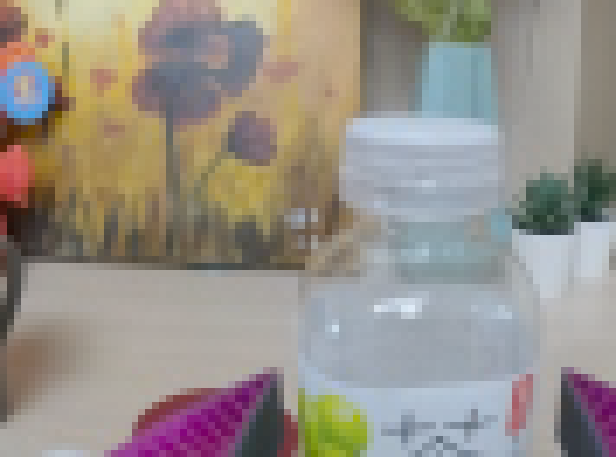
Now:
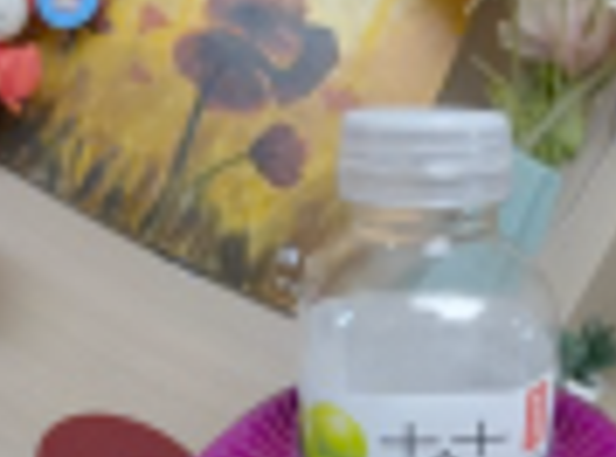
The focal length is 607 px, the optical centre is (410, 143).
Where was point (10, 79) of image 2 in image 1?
[8, 180]
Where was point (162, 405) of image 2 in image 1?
[229, 371]
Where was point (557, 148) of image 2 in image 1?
[473, 26]
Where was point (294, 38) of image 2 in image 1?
[222, 39]
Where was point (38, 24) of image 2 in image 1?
[11, 126]
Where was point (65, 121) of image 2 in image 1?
[69, 194]
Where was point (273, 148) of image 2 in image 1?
[245, 136]
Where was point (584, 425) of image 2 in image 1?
moved
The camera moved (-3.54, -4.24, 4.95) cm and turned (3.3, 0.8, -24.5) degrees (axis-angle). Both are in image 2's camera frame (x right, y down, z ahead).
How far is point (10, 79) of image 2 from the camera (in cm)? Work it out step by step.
Same point in image 1: (8, 180)
Lens distortion: too large to triangulate
Estimated depth ≈ 37.6 cm
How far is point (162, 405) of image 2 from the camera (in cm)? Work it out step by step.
Same point in image 1: (229, 371)
Lens distortion: too large to triangulate
Estimated depth ≈ 29.0 cm
